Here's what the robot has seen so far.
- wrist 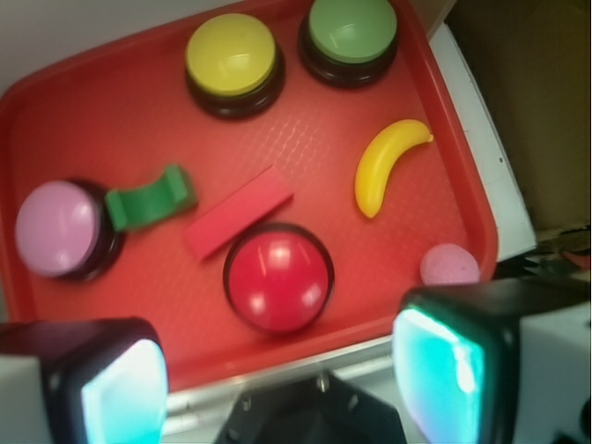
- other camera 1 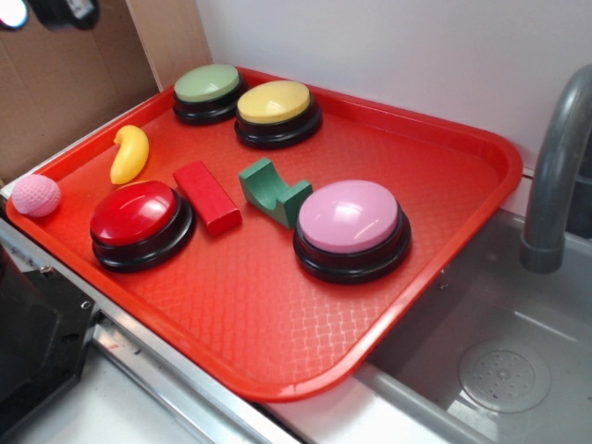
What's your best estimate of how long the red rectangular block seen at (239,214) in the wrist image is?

96 millimeters

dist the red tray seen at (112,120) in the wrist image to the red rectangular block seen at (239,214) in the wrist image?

150 millimeters

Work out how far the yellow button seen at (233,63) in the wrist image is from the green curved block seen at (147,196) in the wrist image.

129 millimeters

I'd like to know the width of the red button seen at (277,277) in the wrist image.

84 millimeters

